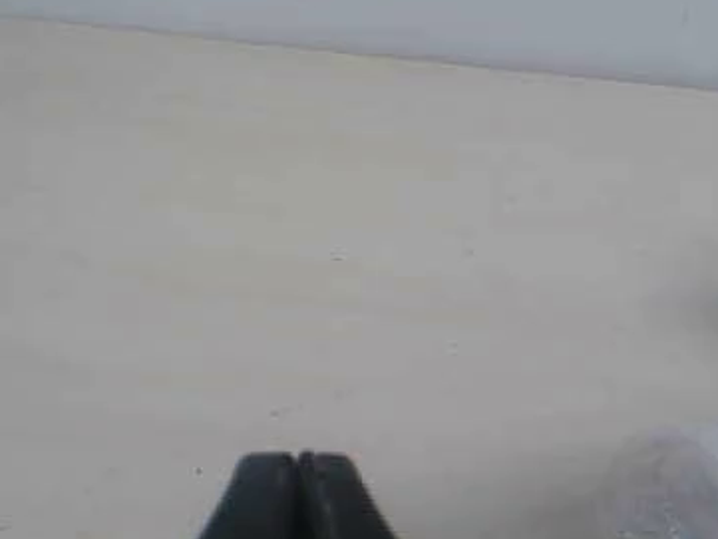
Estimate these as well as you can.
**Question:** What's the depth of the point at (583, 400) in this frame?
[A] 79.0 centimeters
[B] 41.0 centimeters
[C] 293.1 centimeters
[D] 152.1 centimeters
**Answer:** [B] 41.0 centimeters

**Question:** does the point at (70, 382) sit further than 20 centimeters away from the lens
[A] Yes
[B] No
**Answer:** [A] Yes

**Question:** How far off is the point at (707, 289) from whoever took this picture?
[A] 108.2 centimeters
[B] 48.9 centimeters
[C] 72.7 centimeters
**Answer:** [B] 48.9 centimeters

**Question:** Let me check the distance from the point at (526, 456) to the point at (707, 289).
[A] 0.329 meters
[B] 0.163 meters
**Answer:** [B] 0.163 meters

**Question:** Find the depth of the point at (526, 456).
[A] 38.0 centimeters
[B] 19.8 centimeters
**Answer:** [A] 38.0 centimeters

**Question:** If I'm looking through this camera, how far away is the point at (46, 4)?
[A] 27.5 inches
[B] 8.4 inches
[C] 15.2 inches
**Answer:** [A] 27.5 inches

